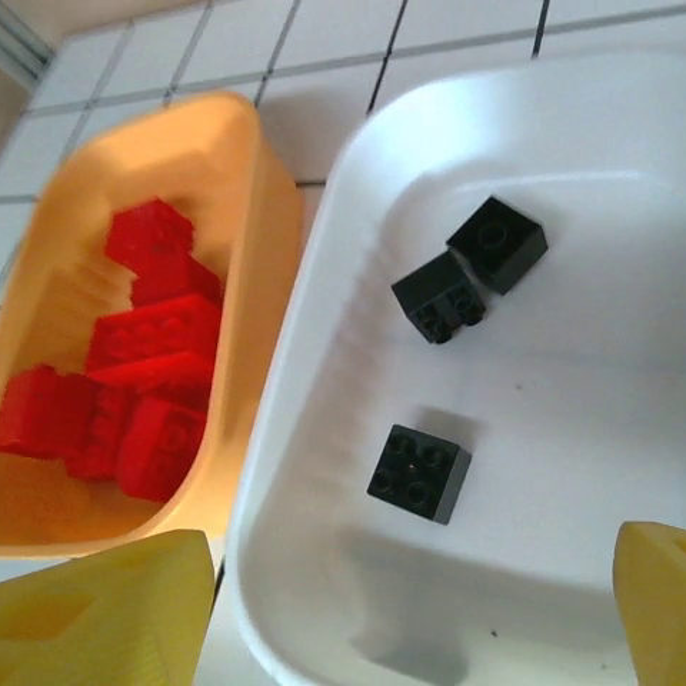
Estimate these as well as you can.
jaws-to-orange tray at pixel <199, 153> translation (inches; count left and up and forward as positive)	5, 1, 12
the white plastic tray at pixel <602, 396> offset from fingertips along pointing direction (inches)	5
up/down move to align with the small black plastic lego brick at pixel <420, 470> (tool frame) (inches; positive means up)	-3
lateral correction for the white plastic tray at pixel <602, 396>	right
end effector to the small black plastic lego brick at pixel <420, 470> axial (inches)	4
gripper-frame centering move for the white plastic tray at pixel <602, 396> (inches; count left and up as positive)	-3, -2
